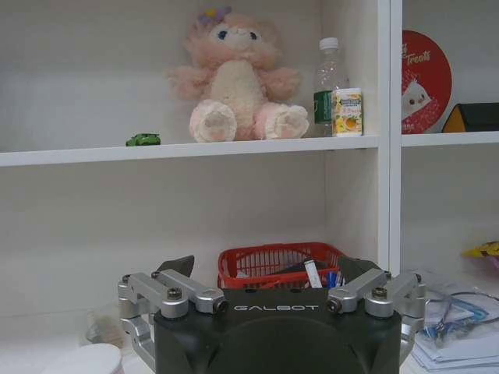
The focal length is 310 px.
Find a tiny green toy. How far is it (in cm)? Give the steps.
Pixel: (141, 139)
Edge pixels: (129, 139), (160, 139)
Size in pixels = 160 - 129 = 31 px
True size ~ 5.3 cm
Depth = focal length * true size / size in pixels = 310 * 5.3 / 31 = 53.0 cm
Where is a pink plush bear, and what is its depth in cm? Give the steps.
Pixel: (232, 48)
Edge pixels: (175, 90), (286, 68)
Size in pixels = sqrt((286 - 175)**2 + (90 - 68)**2) = 113 px
True size ~ 21.4 cm
Depth = focal length * true size / size in pixels = 310 * 21.4 / 113 = 58.7 cm
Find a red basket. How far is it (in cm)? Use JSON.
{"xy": [259, 262], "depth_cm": 71.2}
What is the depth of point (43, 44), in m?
0.62
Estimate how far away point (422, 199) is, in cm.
76.0
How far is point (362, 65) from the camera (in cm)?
50.6
